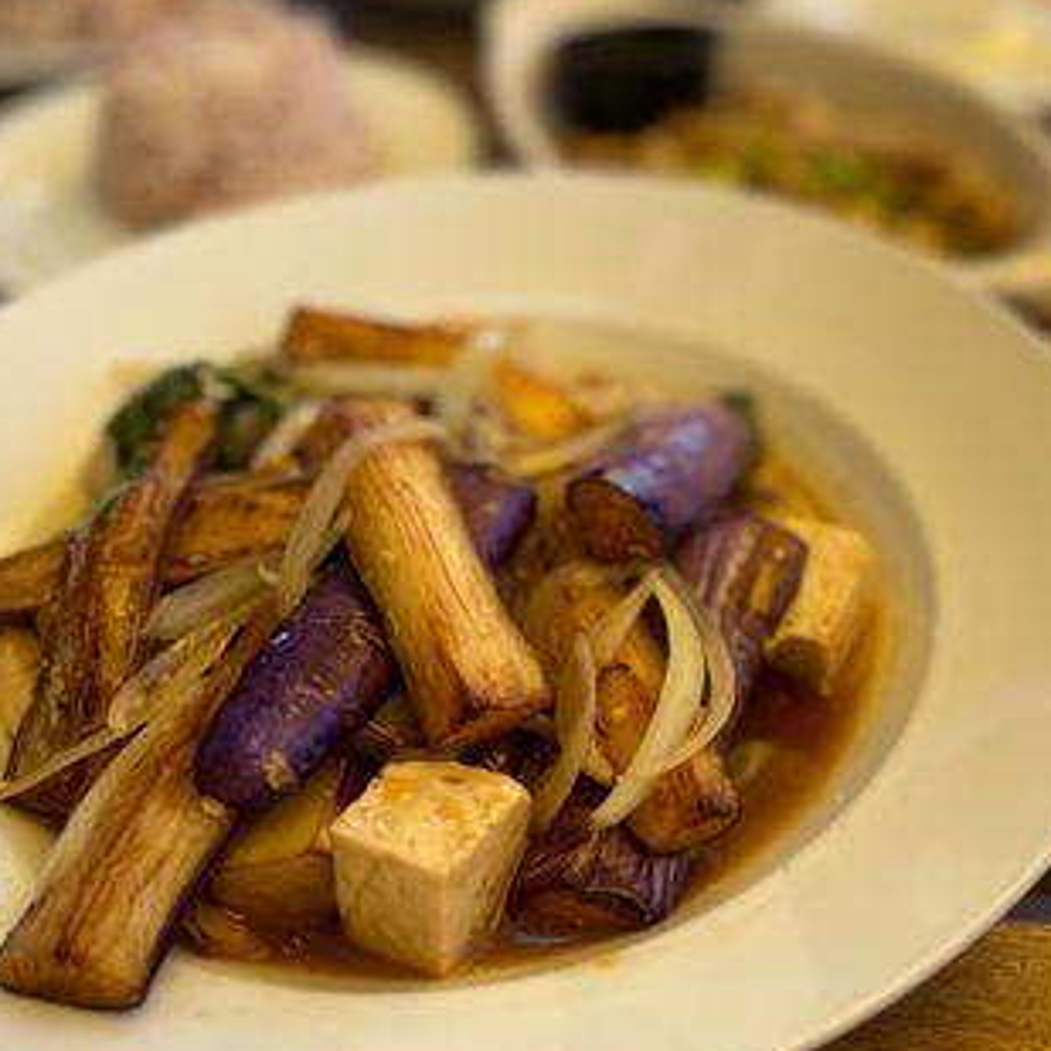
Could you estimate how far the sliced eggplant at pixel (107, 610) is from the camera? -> 50.1 centimeters
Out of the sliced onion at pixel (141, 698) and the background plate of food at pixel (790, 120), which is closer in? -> The sliced onion
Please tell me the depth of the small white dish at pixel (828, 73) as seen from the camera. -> 77.0 centimeters
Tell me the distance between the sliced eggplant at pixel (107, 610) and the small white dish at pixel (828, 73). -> 35.5 centimeters
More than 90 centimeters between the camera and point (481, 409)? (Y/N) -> N
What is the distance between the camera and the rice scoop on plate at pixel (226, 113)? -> 69.7 centimeters
